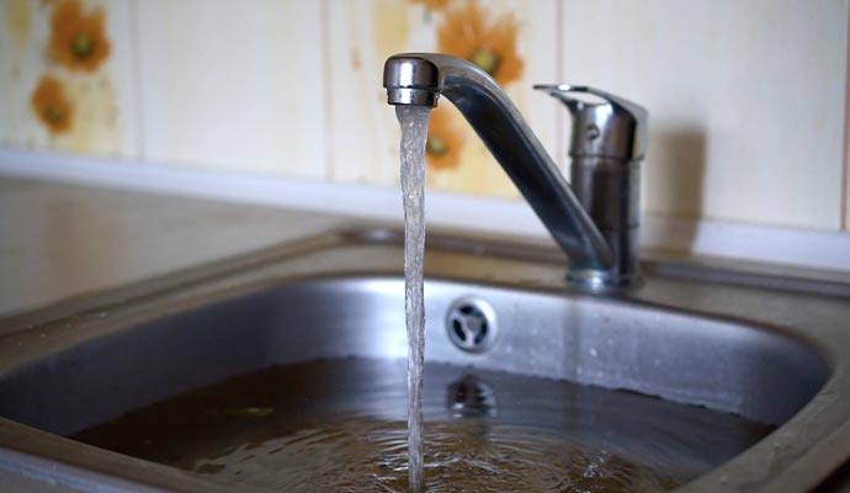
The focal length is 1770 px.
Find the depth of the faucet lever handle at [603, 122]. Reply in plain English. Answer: Approximately 1.096 metres.
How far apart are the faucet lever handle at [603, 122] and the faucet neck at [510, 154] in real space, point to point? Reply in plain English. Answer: Roughly 0.082 metres.
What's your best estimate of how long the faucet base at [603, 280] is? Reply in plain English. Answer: I make the faucet base at [603, 280] about 0.048 metres.
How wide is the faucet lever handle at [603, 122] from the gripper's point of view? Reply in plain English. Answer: I'd put it at 0.042 metres.
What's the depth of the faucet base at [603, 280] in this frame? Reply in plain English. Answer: That's 1.129 metres.
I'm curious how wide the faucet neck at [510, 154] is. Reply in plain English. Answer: About 0.027 metres.
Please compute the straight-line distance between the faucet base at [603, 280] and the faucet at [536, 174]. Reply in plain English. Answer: roughly 0.111 metres
